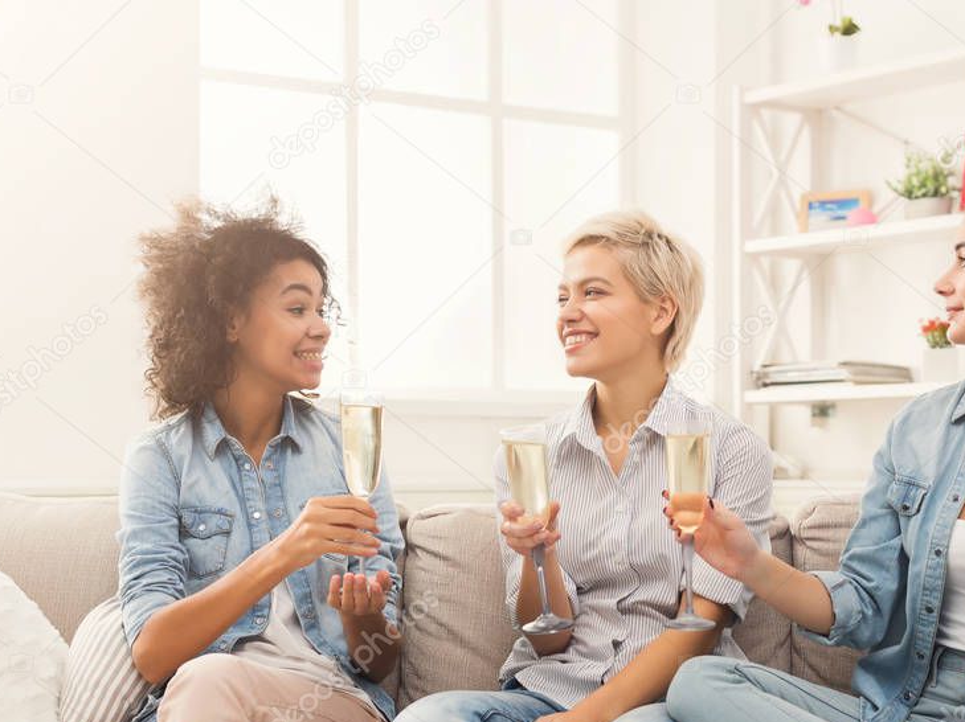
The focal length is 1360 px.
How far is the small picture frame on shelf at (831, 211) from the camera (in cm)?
396.7
